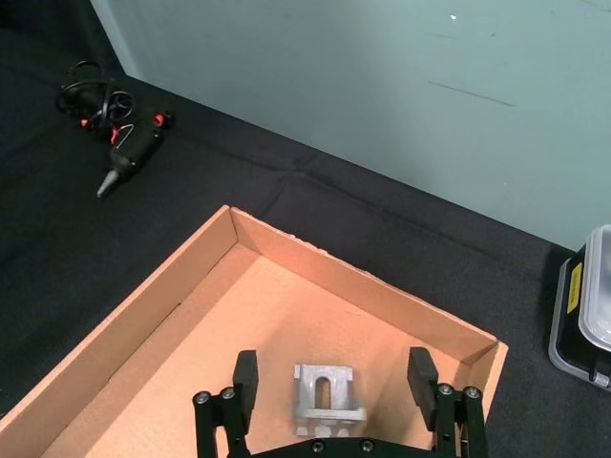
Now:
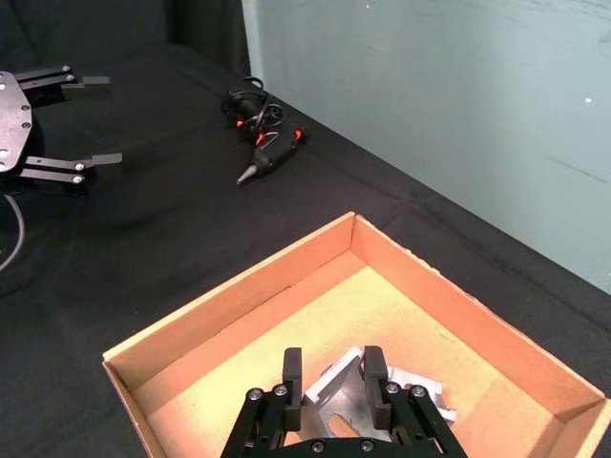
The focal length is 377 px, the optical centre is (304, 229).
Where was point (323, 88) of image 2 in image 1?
[194, 48]
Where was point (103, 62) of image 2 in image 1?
out of view
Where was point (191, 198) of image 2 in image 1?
[46, 228]
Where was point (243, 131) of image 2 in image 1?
[93, 129]
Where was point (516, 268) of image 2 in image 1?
[410, 217]
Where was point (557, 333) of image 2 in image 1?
[454, 275]
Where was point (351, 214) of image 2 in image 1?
[226, 208]
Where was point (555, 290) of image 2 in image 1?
[448, 230]
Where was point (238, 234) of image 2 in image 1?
[111, 257]
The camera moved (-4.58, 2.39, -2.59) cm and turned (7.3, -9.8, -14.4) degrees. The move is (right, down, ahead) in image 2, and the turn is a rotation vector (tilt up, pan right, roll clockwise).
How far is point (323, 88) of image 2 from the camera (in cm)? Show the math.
Match in image 1: (194, 48)
Lens distortion: small
With the camera's turn undone = (194, 48) rotated by (-7.3, 9.8, 14.4) degrees = (303, 95)
Parallax in x = 303 - 323 = -20 px
Pixels from centre = 303 - 304 = -1 px
Depth = (focal length * move right - pixels from centre * move ahead) / parallax = (377 * (-4.58) - (-1) * (-2.59)) / (-20) = (-1726.66 - 2.59) / (-20) = -1729.25 / (-20) = 86.5 cm
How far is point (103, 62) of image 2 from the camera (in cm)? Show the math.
Match in image 1: out of view, so can't triangulate
Estimated depth ≈ 59.2 cm
